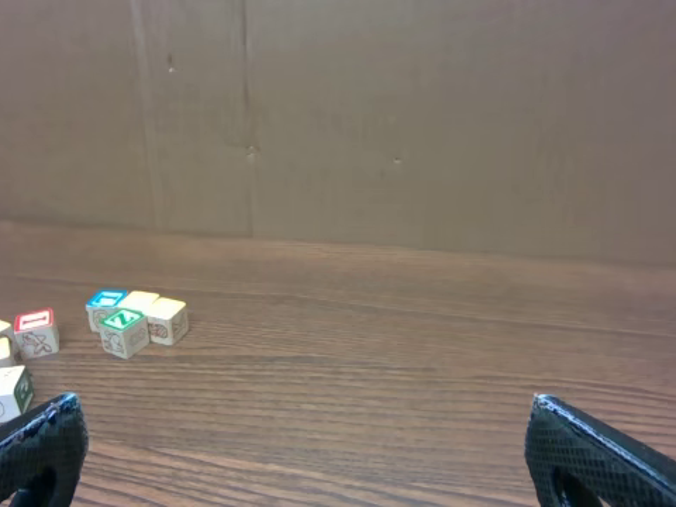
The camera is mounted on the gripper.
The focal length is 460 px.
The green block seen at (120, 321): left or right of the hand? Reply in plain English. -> I'd say left.
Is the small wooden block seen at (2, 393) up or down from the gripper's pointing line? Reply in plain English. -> It's down.
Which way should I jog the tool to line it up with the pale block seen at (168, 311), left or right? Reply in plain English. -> Left, no doubt.
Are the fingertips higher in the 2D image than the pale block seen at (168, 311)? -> No.
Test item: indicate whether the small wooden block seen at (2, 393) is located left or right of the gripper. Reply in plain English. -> I'd say left.
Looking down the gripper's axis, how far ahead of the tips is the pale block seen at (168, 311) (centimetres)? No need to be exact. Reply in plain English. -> Approx. 28 cm.
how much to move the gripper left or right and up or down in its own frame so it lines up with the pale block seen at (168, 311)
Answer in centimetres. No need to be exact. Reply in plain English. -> You'd move 13 cm left and 15 cm down.
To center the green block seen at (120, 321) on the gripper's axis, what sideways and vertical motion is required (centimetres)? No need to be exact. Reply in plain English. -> You'd move 16 cm left and 15 cm down.
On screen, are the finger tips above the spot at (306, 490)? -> Yes.
